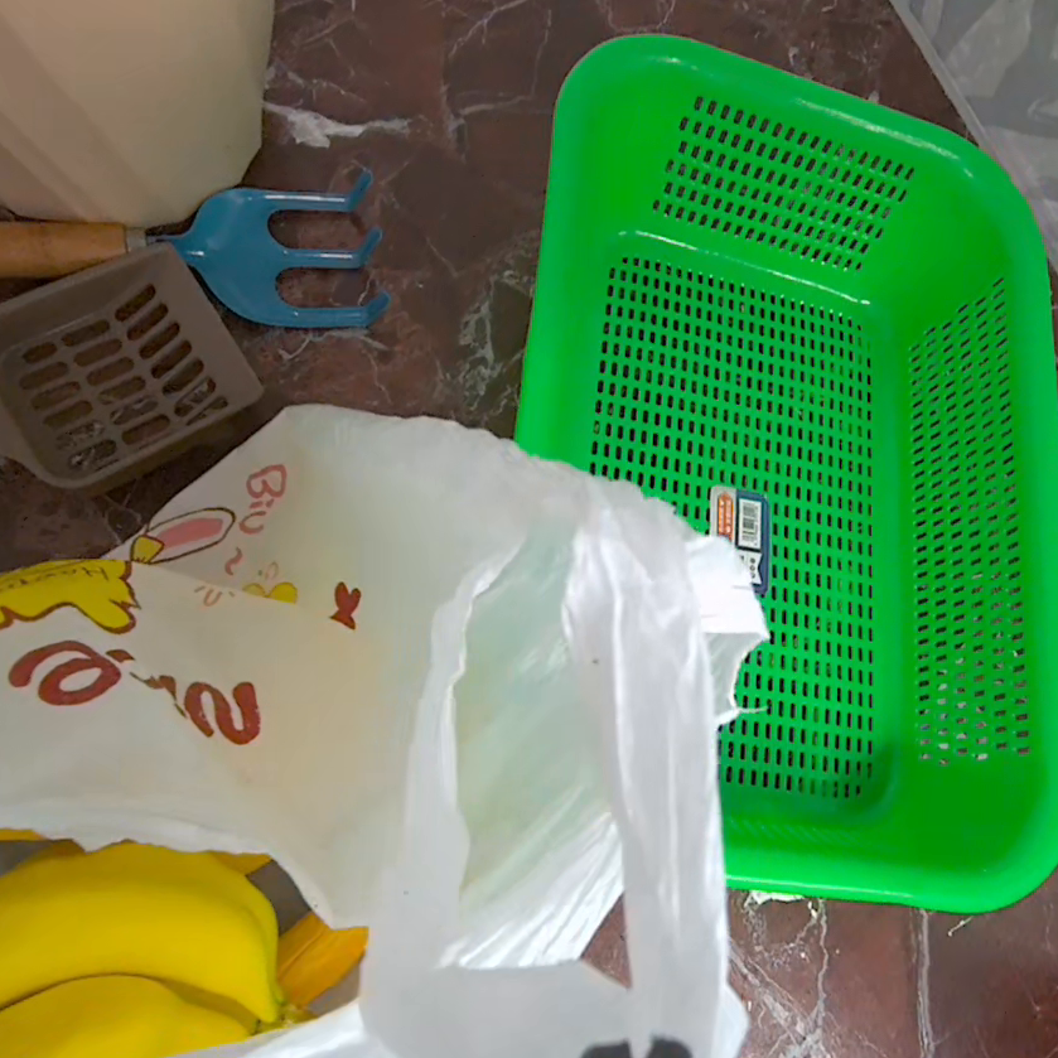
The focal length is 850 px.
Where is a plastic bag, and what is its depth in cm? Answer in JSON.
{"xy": [216, 667], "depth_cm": 24.1}
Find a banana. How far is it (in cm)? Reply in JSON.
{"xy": [54, 966], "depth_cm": 21.6}
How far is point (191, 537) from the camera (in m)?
0.319
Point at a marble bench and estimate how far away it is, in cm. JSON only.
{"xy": [871, 1037], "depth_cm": 41.5}
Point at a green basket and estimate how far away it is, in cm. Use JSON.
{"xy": [957, 513], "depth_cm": 45.3}
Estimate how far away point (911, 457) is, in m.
0.495
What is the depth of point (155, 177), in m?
0.384
